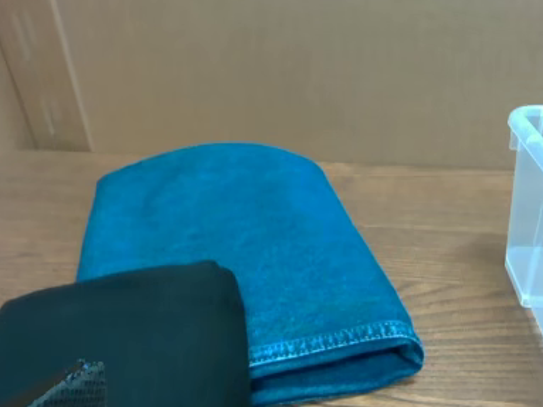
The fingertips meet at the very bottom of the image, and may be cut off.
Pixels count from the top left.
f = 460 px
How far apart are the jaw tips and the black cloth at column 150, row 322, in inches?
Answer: 6.8 in
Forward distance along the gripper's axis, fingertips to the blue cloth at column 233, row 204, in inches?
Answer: 11.8 in
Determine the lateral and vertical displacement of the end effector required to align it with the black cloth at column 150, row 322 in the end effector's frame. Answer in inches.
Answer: left: 3.6 in, down: 3.1 in
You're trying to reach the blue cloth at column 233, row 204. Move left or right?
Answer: left
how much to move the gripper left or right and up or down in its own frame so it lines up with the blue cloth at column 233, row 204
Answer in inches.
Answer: left: 3.2 in, down: 3.5 in
